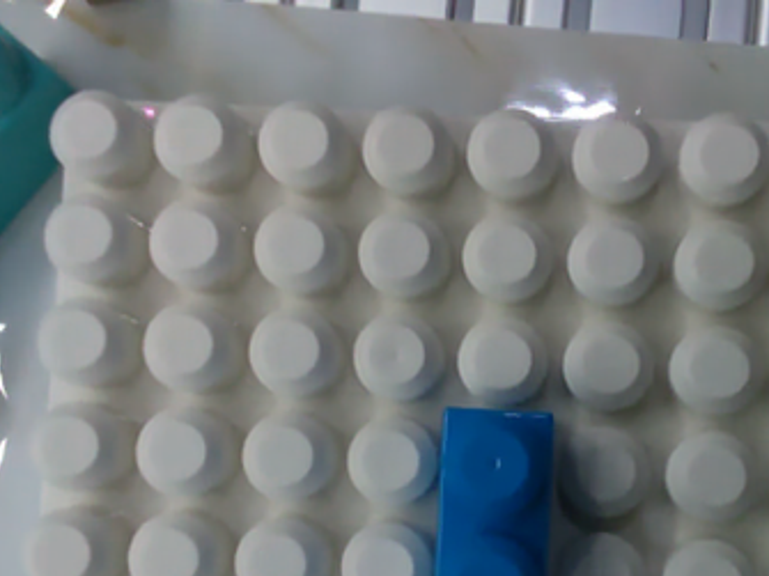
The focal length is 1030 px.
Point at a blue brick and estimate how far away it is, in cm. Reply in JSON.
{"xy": [496, 450], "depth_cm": 26.5}
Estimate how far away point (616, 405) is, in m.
0.305
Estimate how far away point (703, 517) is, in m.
0.301
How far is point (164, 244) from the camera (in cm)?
31.4
